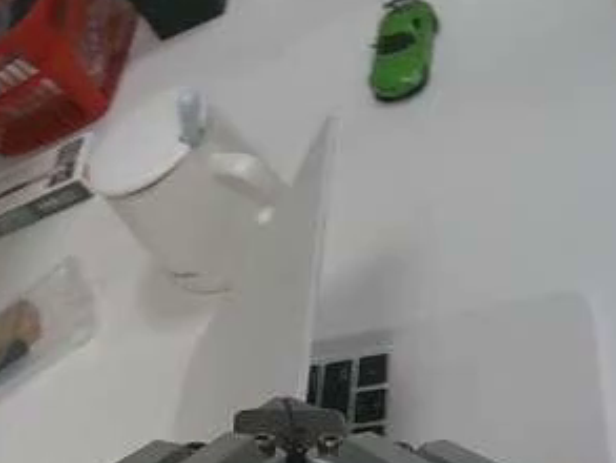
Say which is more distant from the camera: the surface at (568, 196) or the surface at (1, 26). The surface at (1, 26)
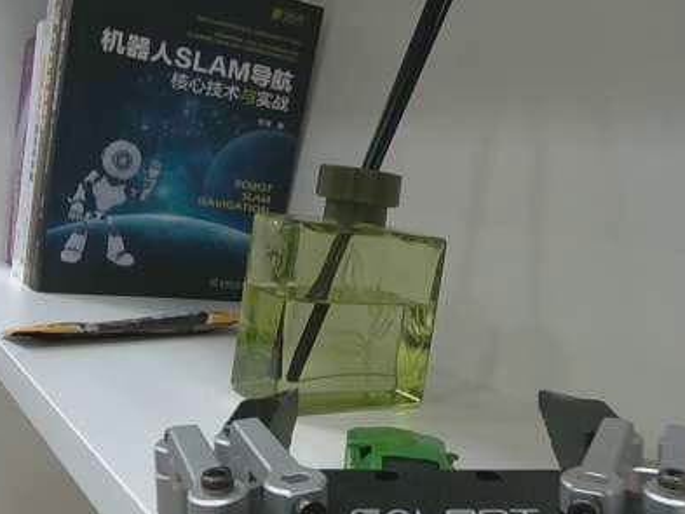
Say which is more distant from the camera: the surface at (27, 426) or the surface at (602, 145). The surface at (27, 426)
